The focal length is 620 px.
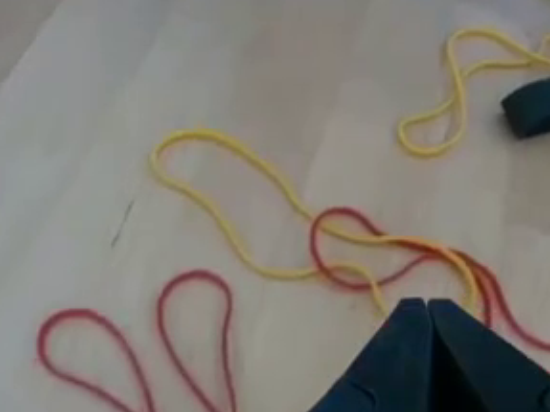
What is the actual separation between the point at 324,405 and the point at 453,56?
29.7 cm

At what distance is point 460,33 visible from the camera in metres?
0.338

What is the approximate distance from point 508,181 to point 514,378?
0.247 meters

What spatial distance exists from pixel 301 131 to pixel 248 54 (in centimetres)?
5.0

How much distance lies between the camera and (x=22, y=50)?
29.5 centimetres

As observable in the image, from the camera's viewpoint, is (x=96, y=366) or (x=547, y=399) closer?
(x=547, y=399)

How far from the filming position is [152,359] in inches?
9.46

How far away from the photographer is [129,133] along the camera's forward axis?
28.3 cm

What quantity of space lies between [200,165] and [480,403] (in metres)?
0.224

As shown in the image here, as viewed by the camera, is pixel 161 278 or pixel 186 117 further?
pixel 186 117

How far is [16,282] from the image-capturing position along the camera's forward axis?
0.811ft

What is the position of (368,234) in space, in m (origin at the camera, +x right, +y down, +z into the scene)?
(0.043, 0.013, 0.276)

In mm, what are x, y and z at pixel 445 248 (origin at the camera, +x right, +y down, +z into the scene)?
(78, 19, 276)

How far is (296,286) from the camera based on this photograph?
26.0 centimetres

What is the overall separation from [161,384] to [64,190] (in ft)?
0.297

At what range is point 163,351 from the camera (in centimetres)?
24.2

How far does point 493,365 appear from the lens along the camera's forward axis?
0.245 ft

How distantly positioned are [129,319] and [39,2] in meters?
0.162

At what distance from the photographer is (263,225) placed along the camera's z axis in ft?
0.889

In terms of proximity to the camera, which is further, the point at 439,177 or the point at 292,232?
the point at 439,177

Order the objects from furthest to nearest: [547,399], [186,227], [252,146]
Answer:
[252,146]
[186,227]
[547,399]

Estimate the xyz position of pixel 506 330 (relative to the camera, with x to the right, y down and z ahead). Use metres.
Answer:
(0.103, 0.055, 0.263)

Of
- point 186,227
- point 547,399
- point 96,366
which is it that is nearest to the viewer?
point 547,399
